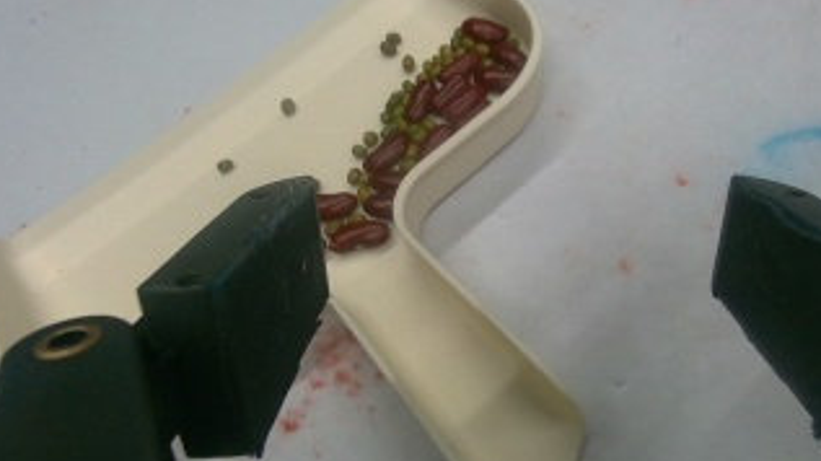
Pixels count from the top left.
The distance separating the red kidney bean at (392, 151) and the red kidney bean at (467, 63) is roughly 37mm.
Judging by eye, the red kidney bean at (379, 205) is 163mm from the camera.
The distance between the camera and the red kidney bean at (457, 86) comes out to 174mm.
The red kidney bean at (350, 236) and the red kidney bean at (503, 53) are 74mm apart.
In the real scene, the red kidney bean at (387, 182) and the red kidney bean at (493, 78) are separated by 46mm, point to point.
